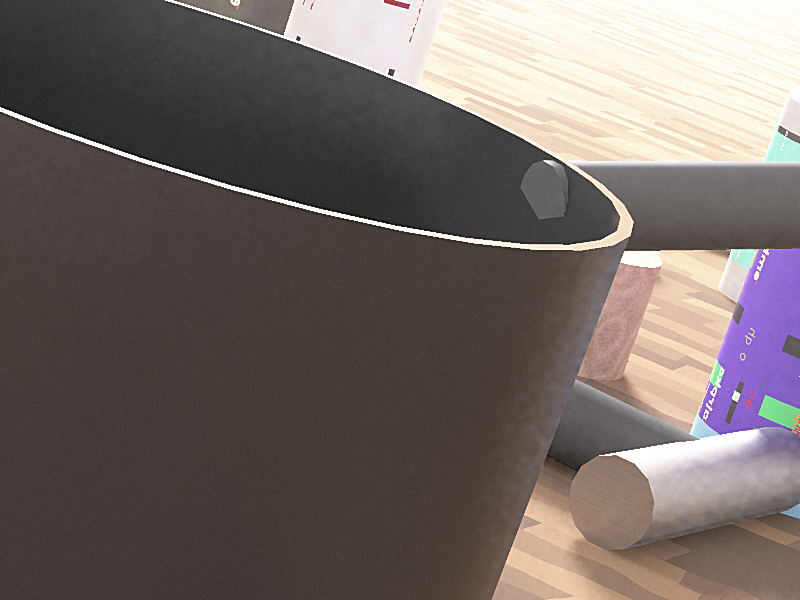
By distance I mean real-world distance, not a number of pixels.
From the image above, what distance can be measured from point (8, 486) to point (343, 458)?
64mm

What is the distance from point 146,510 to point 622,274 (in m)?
0.436

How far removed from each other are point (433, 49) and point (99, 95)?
35.81 inches

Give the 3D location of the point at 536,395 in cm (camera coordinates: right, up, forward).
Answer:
(2.8, -2.0, 55.2)

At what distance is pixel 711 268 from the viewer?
47.20 inches

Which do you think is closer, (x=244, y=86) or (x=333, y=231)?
(x=333, y=231)

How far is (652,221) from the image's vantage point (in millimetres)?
640

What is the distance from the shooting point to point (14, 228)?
1.622 feet

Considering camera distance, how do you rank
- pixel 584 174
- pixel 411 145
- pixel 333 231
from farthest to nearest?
pixel 411 145
pixel 584 174
pixel 333 231

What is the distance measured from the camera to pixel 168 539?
20.09 inches

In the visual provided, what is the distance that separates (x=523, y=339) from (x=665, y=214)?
0.379 ft

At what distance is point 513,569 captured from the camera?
0.706 metres

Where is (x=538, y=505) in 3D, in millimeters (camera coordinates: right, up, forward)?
(40, -59, 768)

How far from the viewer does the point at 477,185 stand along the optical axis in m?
0.657

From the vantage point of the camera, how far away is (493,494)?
21.83 inches

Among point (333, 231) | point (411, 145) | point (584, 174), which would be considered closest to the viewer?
point (333, 231)

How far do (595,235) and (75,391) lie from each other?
0.154 m

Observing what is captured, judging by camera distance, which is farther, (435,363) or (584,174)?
(584,174)

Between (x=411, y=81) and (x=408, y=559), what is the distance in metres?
0.456

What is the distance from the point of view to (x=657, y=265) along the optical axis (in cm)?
93.6

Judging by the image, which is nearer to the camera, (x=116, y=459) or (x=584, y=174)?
(x=116, y=459)

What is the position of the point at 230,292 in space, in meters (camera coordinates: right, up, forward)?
(-0.031, 0.001, 0.497)

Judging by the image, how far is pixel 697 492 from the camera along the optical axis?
30.00 inches
